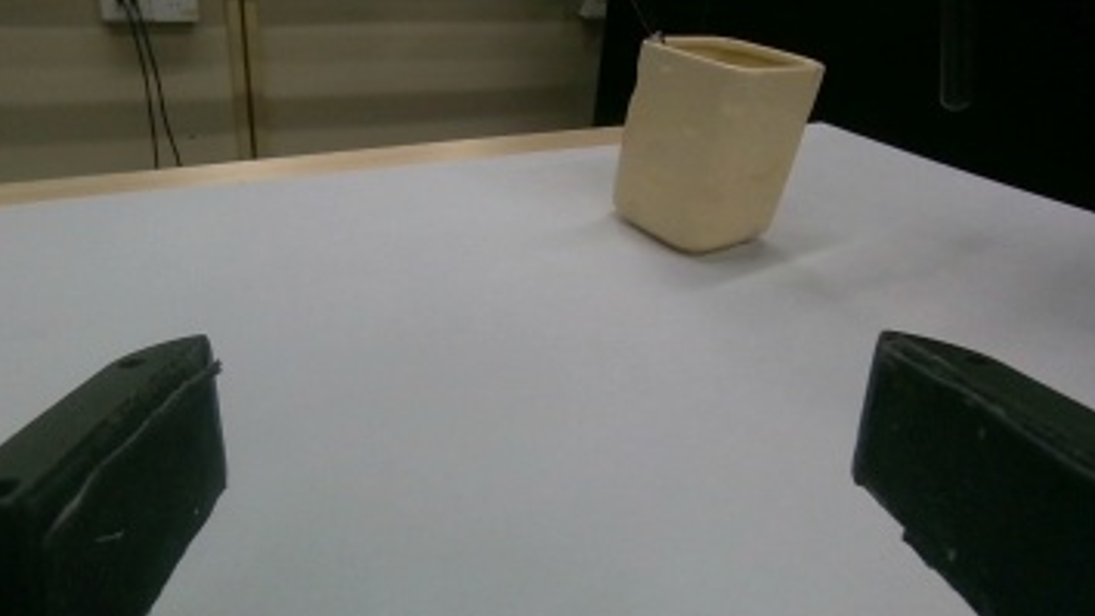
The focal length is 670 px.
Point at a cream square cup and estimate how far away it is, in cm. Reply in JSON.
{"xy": [722, 100], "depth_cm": 34.6}
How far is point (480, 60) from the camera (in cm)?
170.0
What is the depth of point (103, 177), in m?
0.47
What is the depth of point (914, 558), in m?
0.22
